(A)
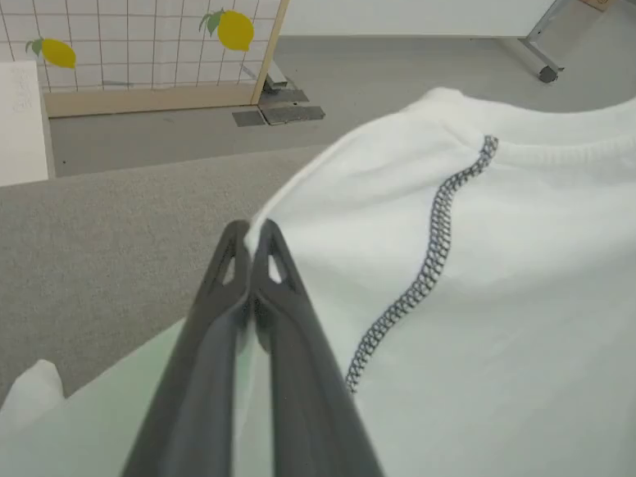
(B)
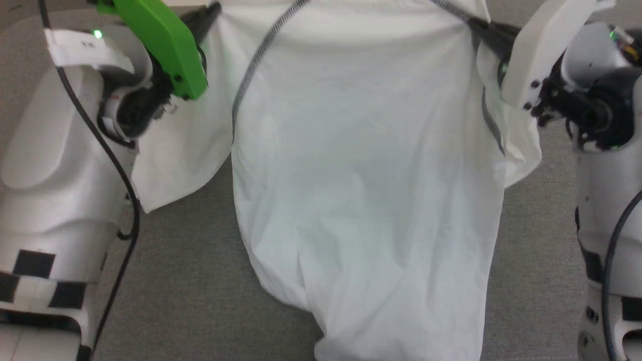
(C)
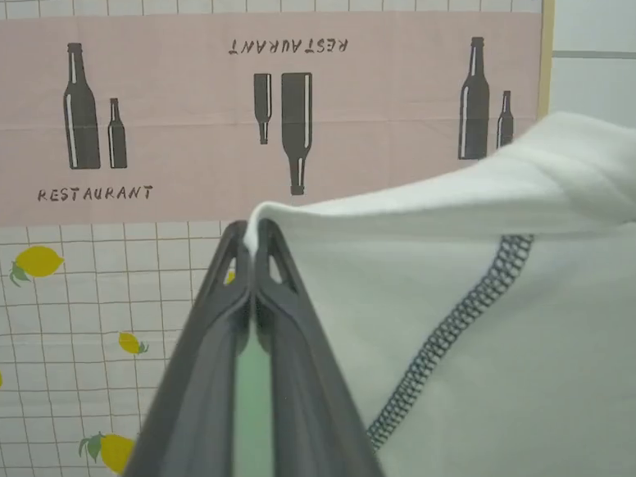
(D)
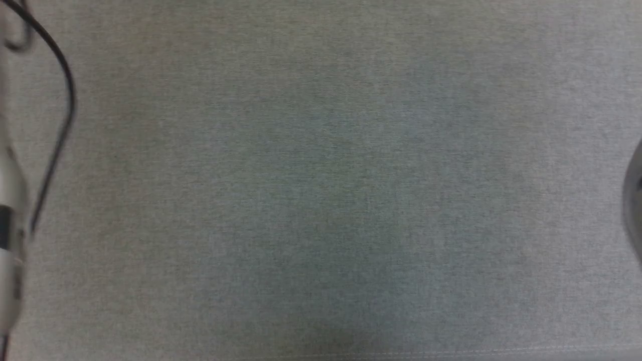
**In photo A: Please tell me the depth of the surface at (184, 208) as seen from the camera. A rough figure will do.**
315 millimeters.

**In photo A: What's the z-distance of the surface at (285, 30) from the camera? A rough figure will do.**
I'd say 1035 millimeters.

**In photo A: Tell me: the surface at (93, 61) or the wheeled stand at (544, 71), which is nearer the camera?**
the surface at (93, 61)

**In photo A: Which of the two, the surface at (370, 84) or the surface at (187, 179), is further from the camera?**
Probably the surface at (370, 84).

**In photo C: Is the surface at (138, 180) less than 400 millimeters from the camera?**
no

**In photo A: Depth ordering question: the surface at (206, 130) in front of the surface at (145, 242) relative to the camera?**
no

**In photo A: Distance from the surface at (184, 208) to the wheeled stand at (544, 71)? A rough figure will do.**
Roughly 1650 millimeters.

